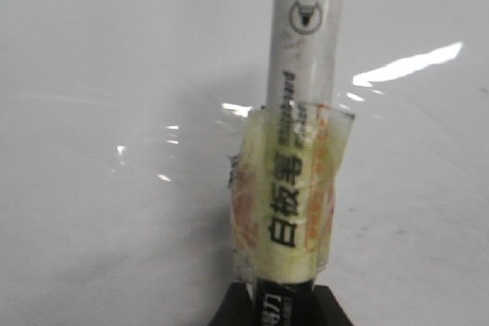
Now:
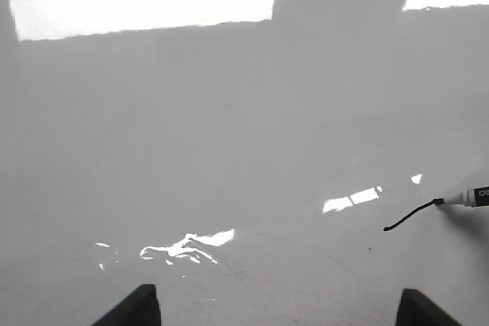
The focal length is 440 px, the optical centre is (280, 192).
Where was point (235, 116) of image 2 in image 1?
out of view
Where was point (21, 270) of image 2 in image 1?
out of view
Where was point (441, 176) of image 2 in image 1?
out of view
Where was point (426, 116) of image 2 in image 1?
out of view
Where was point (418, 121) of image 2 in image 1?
out of view
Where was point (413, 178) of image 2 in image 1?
out of view
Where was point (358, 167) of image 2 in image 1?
out of view
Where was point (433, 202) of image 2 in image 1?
out of view
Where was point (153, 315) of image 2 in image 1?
on the gripper
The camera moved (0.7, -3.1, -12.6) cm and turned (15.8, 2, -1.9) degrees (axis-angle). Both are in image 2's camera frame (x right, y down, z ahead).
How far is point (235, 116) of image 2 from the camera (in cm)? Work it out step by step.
In image 1: out of view, so can't triangulate
Depth ≈ 27.5 cm
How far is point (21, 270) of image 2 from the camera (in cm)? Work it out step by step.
In image 1: out of view, so can't triangulate
Depth ≈ 21.9 cm
